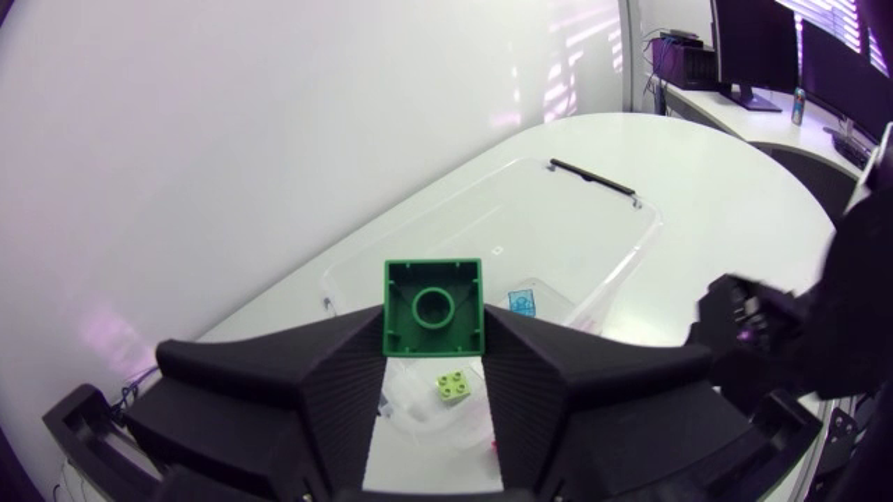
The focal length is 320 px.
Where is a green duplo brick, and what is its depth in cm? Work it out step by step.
Location: (434, 306)
Edges: (433, 260), (433, 356)
Size in pixels = 356 - 260 = 96 px
Physical size ~ 3.3 cm
Distance from the camera = focal length * physical size / size in pixels = 320 * 3.3 / 96 = 11.0 cm
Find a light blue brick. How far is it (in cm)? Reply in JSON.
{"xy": [523, 301], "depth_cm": 38.1}
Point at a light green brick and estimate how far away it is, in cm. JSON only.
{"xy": [452, 386], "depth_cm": 31.7}
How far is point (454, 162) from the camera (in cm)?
75.1
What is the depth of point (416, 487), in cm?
24.7
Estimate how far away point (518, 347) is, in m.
0.067
